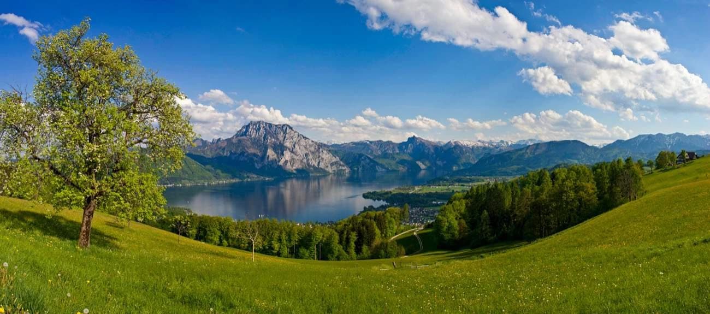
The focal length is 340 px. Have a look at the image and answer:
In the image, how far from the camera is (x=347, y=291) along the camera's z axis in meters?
14.6

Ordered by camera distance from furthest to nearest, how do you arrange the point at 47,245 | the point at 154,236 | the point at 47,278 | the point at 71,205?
1. the point at 154,236
2. the point at 71,205
3. the point at 47,245
4. the point at 47,278

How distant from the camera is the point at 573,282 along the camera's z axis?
15.0 metres

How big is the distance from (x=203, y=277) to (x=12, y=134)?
1529 centimetres

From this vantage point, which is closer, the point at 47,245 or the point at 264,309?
the point at 264,309

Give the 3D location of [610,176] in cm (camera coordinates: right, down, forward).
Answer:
(5872, 452, 7794)

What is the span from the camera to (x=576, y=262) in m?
20.9

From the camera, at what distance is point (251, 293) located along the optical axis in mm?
12539

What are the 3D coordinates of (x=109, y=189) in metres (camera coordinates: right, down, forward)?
(-14.57, 1.94, 20.11)

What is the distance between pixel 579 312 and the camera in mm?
10438

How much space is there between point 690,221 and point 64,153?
153ft

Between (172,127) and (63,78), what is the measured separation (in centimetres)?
648

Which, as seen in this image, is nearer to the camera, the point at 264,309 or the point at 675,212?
the point at 264,309

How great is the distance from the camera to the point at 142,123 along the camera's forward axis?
22891mm

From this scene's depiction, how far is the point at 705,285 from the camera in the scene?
35.3ft

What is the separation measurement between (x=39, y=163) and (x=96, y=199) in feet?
11.4

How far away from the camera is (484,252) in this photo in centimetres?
6197

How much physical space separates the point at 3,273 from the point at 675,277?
1985 centimetres

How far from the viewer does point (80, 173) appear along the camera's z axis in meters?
19.2

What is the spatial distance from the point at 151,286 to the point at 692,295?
1674 cm

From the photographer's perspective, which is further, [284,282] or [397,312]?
[284,282]

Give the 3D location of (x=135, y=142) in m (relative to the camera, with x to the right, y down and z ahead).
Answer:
(-14.43, -0.97, 22.30)

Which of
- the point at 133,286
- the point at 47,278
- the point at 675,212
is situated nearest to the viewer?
the point at 47,278
